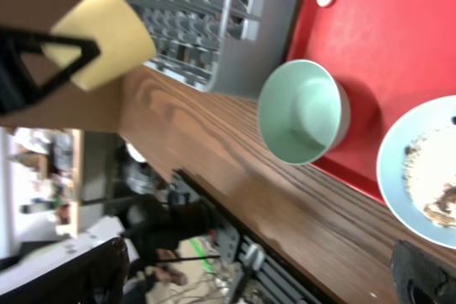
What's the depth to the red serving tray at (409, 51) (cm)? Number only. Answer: 27.0
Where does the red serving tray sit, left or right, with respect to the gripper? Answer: right
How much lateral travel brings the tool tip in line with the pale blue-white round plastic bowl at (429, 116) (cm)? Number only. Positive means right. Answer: +15.3
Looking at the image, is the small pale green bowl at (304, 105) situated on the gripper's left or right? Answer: right
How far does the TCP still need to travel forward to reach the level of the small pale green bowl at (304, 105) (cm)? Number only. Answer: 28.0
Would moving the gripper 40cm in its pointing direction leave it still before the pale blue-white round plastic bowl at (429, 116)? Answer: no
